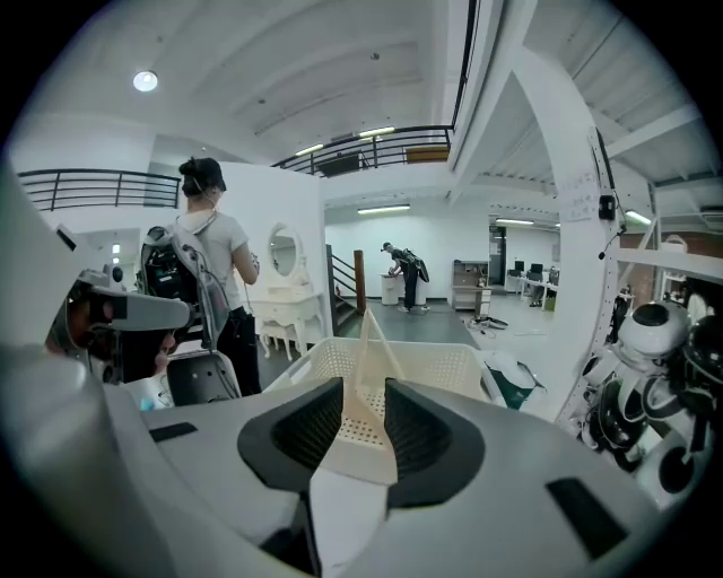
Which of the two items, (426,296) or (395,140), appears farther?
(426,296)

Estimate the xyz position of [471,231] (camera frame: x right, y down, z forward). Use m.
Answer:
(2.733, -1.532, 3.659)

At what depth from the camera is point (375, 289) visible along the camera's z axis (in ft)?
14.97

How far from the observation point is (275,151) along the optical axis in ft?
16.71

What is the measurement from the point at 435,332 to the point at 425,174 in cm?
275.8

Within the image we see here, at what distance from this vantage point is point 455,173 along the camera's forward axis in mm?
2285

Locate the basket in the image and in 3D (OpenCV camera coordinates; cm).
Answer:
[435,362], at (17.3, 16.3, 36.3)

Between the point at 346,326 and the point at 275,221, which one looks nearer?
the point at 275,221

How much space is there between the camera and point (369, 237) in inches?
168.44

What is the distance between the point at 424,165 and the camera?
2.54 meters

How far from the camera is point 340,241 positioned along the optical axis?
4.46m

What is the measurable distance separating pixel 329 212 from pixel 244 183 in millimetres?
2704

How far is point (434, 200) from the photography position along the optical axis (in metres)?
3.70

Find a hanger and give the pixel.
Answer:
(369, 338)

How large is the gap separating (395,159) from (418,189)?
907mm

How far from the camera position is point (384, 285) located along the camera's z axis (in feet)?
12.99

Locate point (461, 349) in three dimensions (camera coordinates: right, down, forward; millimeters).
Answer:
(226, 127, 342)

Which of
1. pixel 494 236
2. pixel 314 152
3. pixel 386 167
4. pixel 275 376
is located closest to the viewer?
pixel 275 376

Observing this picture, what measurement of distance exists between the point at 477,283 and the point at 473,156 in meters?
3.12
